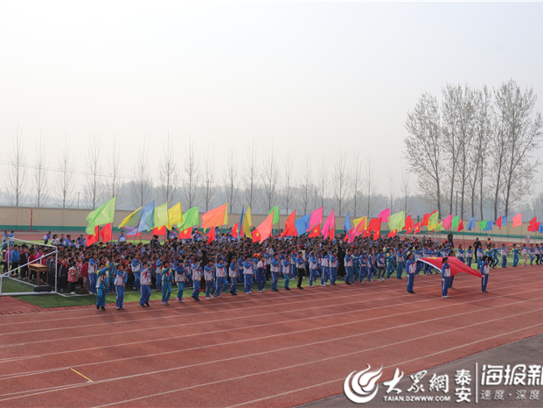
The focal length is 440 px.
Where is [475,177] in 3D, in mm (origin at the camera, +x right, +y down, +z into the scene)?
(24759, -3225, 53909)

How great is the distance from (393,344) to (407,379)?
276 cm

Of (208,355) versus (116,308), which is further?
(116,308)

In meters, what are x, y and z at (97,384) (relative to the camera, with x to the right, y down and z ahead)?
(-3.33, 3.46, 8.54)

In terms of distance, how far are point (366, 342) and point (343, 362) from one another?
78.4 inches

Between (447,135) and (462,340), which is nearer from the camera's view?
(462,340)

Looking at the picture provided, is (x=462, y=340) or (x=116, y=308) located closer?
(x=462, y=340)

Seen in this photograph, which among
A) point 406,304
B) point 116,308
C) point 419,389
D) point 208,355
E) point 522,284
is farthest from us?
point 522,284

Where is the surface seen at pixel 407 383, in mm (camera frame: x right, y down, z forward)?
(2773, 3637, 9024)

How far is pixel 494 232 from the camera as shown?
195ft

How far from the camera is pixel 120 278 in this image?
14.8 m

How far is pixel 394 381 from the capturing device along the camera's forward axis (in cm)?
905

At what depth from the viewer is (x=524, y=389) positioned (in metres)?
8.72

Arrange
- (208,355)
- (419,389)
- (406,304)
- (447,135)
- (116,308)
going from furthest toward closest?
(447,135) > (406,304) > (116,308) > (208,355) > (419,389)

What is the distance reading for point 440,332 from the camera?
13395mm

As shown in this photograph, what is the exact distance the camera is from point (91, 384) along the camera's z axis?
8532mm

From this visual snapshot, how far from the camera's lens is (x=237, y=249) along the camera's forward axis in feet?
70.9

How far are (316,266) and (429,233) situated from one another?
4521 cm

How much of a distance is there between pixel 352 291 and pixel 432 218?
17.4m

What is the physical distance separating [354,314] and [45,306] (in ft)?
34.6

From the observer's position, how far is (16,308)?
14517 millimetres

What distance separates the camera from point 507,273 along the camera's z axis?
1166 inches

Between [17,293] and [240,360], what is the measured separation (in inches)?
425
